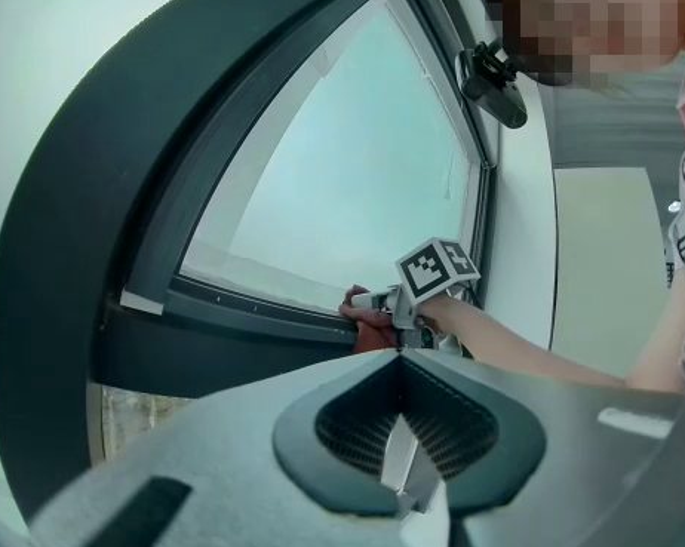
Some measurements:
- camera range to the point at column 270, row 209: 29.3 centimetres
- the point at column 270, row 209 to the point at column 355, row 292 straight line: 19.0 centimetres
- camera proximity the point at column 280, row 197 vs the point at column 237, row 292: the point at column 237, row 292
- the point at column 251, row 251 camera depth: 28.6 centimetres
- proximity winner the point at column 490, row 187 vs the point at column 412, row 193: the point at column 412, row 193
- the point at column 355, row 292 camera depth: 38.6 centimetres
